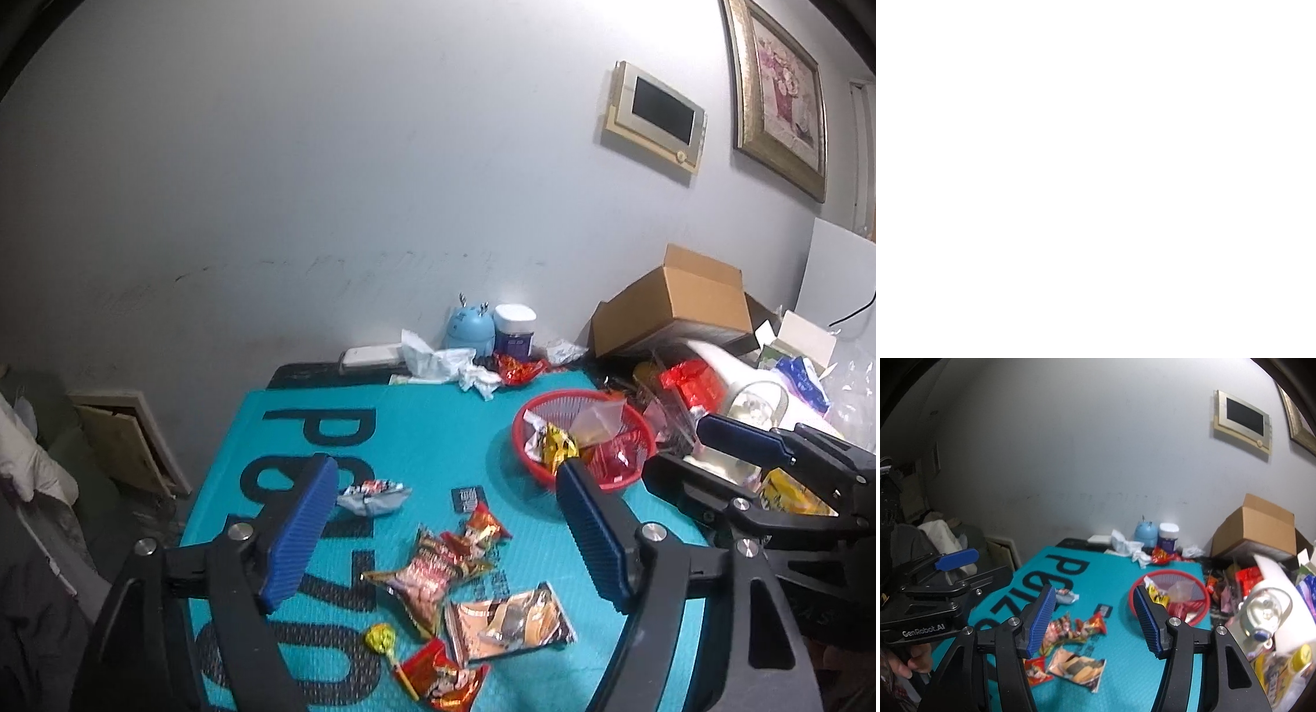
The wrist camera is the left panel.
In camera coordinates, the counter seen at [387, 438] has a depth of 468 mm.
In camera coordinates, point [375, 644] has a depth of 213 mm.
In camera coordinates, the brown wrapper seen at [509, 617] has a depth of 235 mm.
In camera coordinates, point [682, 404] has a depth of 428 mm.
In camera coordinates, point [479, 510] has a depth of 329 mm.
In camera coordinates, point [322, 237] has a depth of 558 mm.
